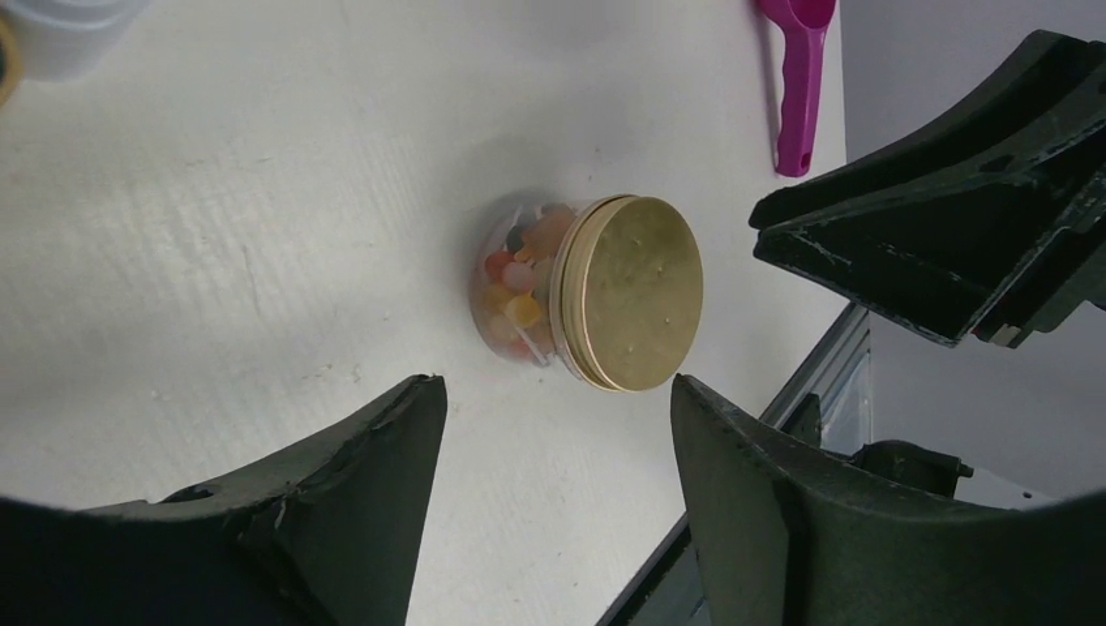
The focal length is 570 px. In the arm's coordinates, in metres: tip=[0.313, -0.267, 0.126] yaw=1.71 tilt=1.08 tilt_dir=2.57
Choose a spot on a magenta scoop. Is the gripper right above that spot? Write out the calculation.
Magenta scoop: pixel (800, 55)
Spot straight below the gripper: (347, 342)
Gap right in the picture ≈ 0.349 m
Gap up in the picture ≈ 0.177 m
Picture right, in the arm's axes = (cos(yaw), sin(yaw)) = (cos(1.71), sin(1.71)) = (-0.139, 0.990)
Picture up, in the arm's axes = (-sin(yaw), cos(yaw)) = (-0.990, -0.139)
Move = gap right × picture right + gap up × picture up = 0.349 × (-0.139, 0.990) + 0.177 × (-0.990, -0.139) = (-0.224, 0.321) m
Goal = tip + move = (0.313, -0.267) + (-0.224, 0.321) = (0.089, 0.054) m
Length of the move = √((-0.224)² + 0.321²) = 0.391 m
Lined up (within 0.02 m)? 0.391 ≥ 0.02, so no
